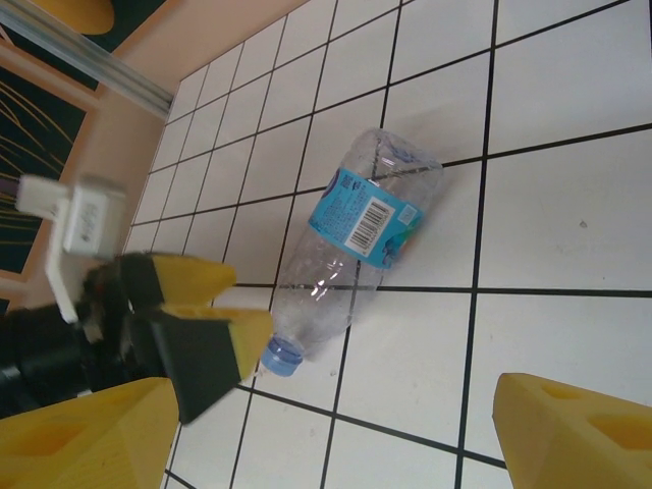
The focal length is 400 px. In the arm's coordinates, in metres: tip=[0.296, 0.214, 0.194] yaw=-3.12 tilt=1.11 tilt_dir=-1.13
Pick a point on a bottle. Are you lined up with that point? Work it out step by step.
Bottle: pixel (372, 206)
Spot straight below the gripper: (548, 432)
Gap right in the picture ≈ -0.056 m
Gap up in the picture ≈ 0.136 m
Picture right, in the arm's axes = (cos(yaw), sin(yaw)) = (cos(-3.12), sin(-3.12)) = (-1.000, -0.022)
Picture up, in the arm's axes = (-sin(yaw), cos(yaw)) = (0.022, -1.000)
Move = gap right × picture right + gap up × picture up = -0.056 × (-1.000, -0.022) + 0.136 × (0.022, -1.000) = (0.059, -0.135) m
Target = tip + move = (0.296, 0.214) + (0.059, -0.135) = (0.355, 0.079) m
Distance to move = √(0.059² + (-0.135)²) = 0.147 m
Lined up (within 0.02 m)? 0.147 ≥ 0.02, so no
